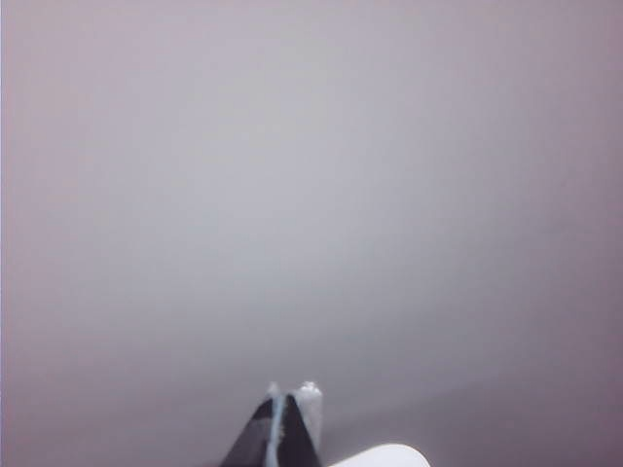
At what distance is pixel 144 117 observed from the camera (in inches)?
28.45

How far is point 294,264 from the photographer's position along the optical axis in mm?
796

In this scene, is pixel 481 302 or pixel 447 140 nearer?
pixel 447 140

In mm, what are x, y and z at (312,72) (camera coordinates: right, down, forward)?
(-7, -257, 715)

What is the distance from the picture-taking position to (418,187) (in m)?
0.765

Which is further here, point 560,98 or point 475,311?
point 475,311

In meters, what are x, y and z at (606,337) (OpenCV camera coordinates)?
(0.566, 0.205, 0.868)

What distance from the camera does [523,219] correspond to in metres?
0.788

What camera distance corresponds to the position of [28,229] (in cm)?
76.2

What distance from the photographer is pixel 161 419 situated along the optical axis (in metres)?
0.883

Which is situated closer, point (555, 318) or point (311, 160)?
point (311, 160)

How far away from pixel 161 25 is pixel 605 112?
738mm

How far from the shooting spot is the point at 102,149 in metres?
0.732

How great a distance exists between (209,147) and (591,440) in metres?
0.984

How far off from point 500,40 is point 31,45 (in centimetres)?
73.6

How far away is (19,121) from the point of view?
0.714 metres

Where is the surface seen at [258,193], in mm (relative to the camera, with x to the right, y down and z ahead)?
(-101, -67, 759)

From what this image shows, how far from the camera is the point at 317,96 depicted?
72.3 cm

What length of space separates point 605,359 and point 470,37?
2.220 feet

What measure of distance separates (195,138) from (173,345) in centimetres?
38.8

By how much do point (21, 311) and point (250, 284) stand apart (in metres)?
0.414
